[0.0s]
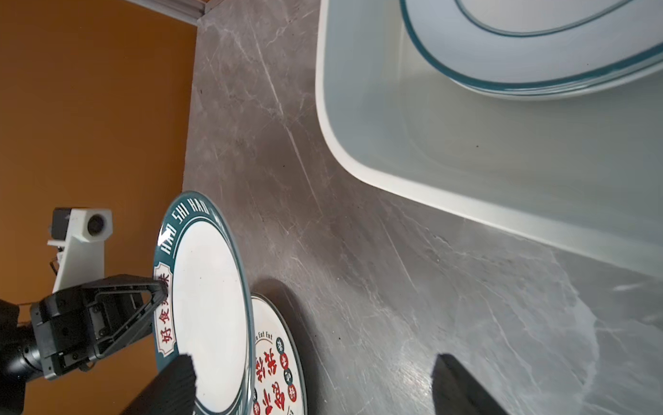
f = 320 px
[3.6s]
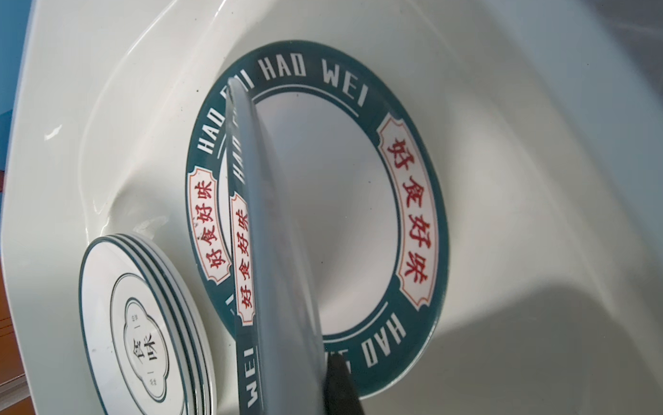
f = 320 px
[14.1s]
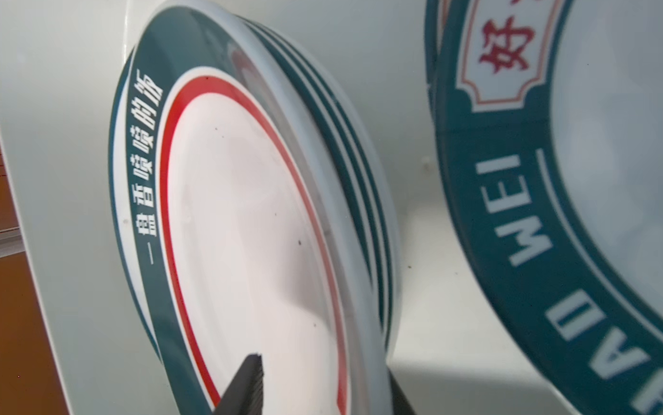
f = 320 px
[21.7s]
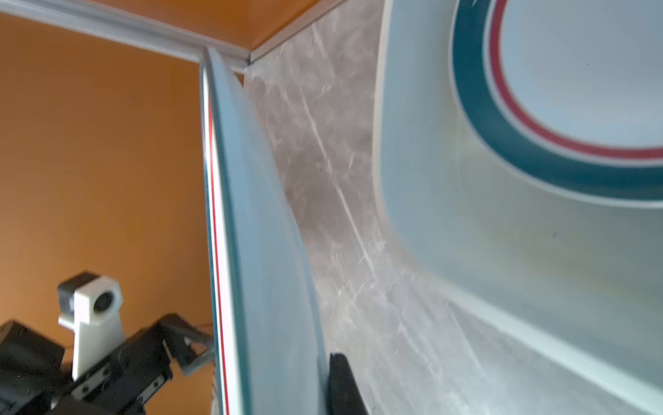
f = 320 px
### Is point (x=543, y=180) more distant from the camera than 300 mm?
Nope.

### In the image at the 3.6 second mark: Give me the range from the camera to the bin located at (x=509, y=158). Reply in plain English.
The camera is 125 mm from the bin located at (x=509, y=158).

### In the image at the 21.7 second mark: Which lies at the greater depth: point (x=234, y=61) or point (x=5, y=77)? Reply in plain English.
Point (x=234, y=61), I'd say.

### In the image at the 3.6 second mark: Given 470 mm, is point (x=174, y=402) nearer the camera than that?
Yep.

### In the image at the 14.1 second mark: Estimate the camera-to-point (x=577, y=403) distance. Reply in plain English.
86 mm.

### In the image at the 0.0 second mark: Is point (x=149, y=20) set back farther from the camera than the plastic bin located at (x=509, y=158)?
Yep.

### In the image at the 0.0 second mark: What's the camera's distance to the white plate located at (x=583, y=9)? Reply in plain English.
I'd estimate 170 mm.

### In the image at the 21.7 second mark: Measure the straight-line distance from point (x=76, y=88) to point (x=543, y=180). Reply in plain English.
~768 mm

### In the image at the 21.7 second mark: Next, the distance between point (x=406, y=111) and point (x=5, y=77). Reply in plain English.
About 727 mm, straight-line.

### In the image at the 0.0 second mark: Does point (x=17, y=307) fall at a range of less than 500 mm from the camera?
Yep.

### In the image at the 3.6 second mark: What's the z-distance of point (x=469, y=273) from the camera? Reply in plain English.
Estimated at 143 mm.

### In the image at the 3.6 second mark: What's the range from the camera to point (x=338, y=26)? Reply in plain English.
The camera is 152 mm from point (x=338, y=26).

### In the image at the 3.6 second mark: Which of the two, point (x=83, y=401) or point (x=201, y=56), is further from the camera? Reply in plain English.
It's point (x=83, y=401).

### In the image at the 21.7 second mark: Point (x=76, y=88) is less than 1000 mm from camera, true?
Yep.

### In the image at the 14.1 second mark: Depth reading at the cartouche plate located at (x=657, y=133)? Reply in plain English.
The depth is 80 mm.

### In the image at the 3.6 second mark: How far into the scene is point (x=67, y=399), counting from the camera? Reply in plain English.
The camera is 324 mm from point (x=67, y=399).

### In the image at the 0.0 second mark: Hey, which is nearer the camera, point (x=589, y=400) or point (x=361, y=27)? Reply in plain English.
That would be point (x=589, y=400).

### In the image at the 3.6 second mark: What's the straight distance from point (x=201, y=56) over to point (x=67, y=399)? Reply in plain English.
About 356 mm, straight-line.

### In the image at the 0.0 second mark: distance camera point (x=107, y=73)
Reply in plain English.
613 mm from the camera.

